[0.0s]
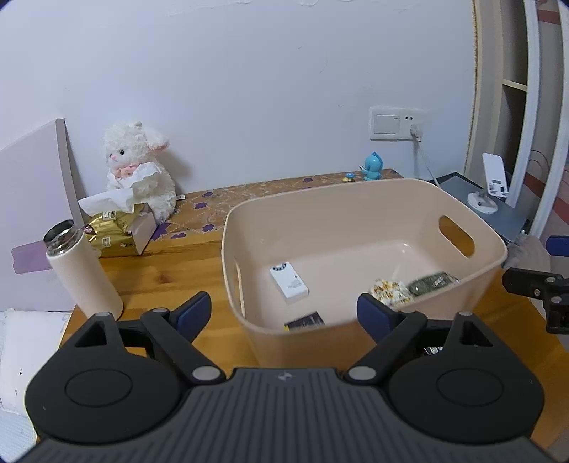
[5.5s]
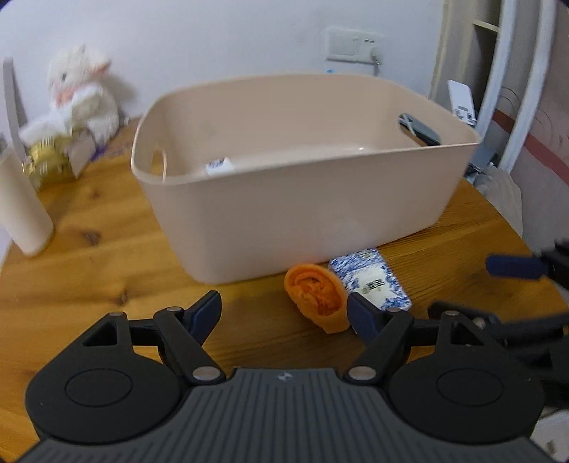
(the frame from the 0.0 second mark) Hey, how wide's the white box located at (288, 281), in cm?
The white box located at (288, 281): about 3.3 centimetres.

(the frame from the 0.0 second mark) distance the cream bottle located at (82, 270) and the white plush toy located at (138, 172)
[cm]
Roughly 27.4 centimetres in a straight line.

